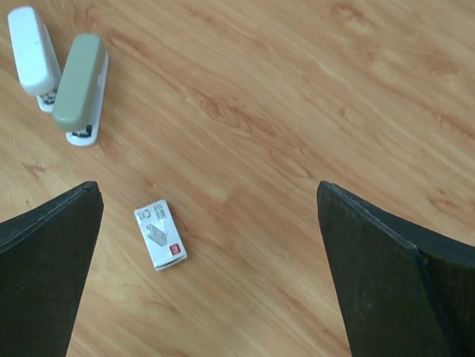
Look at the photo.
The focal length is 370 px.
> How wide is the small white box at pixel (154, 218), so I know how far to open the claw, in inches? A rough figure will do. Just the number.
1
> From end to end, how long is the small white box at pixel (154, 218), in inches? A rough figure will do. Just the number.
2
